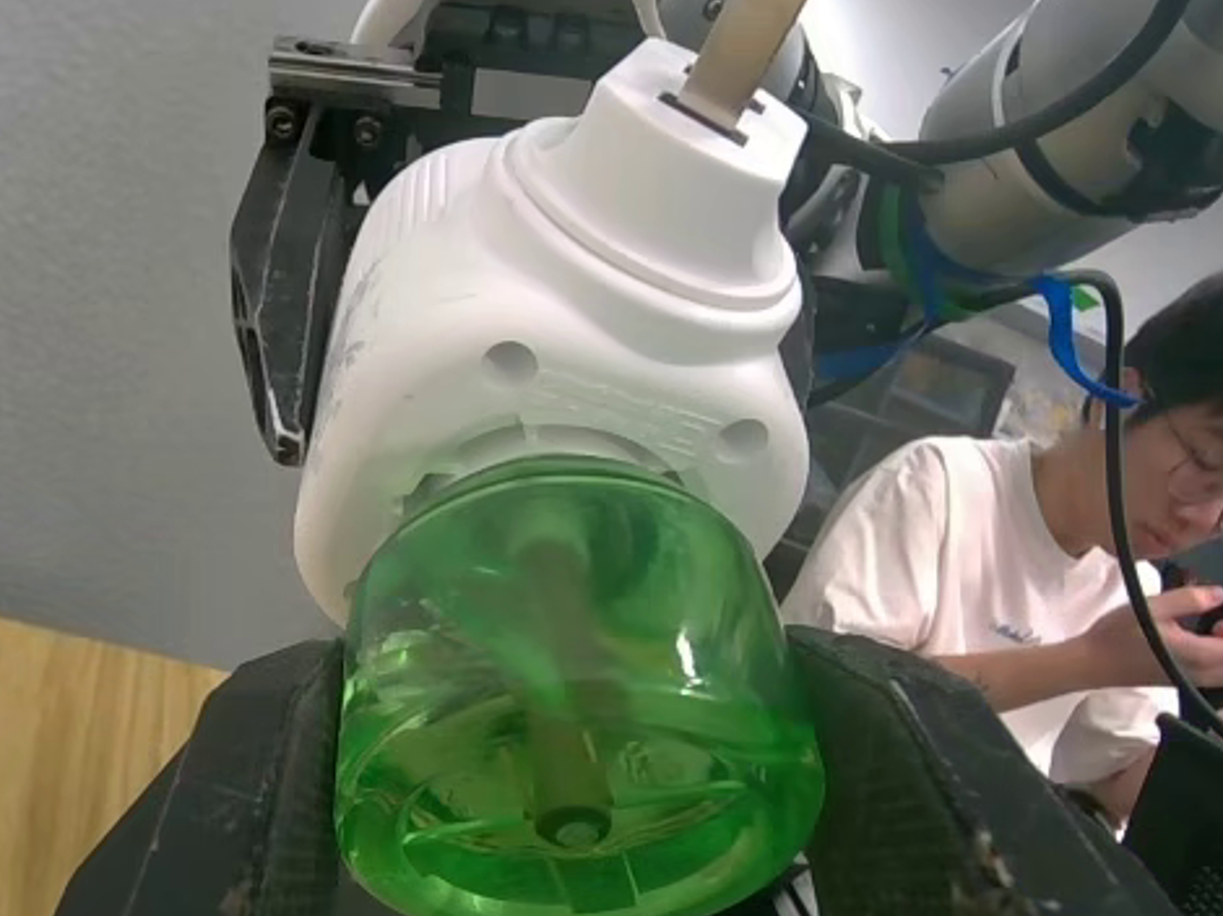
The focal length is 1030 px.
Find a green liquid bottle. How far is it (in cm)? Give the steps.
Pixel: (576, 753)
Edge pixels: (344, 700), (800, 700)
Span in the image = 800 - 344 = 456 px
Real span ≈ 3.8 cm
Distance = focal length × real span / span in the image = 1030 × 3.8 / 456 = 8.6 cm
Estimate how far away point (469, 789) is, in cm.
8.5
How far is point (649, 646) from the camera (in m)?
0.082
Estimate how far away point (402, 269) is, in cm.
10.8
